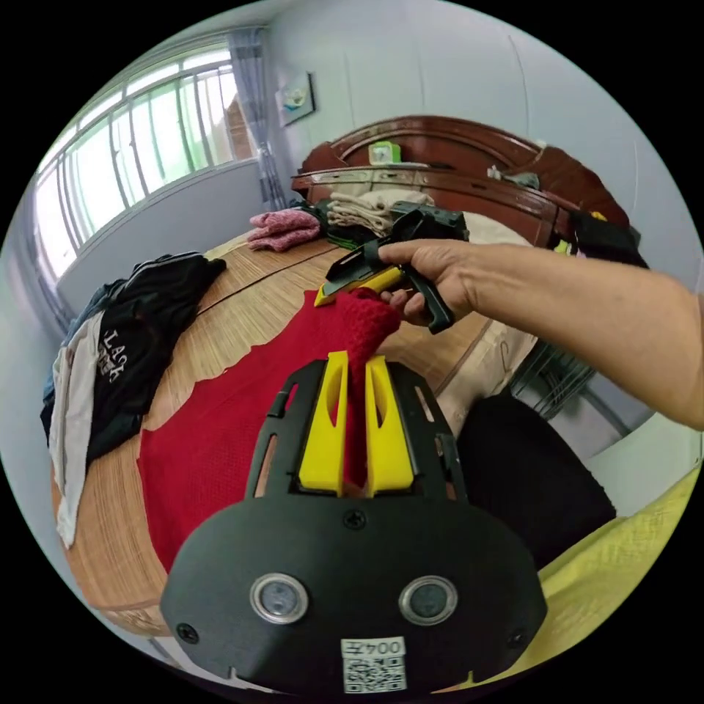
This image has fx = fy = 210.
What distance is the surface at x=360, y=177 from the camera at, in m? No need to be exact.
1.21m
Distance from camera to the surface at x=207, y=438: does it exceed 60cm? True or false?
false
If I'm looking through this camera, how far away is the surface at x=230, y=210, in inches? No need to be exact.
72in
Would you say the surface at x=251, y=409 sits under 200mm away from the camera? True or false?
false
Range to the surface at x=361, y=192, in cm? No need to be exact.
125cm
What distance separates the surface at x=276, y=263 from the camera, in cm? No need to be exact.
96cm
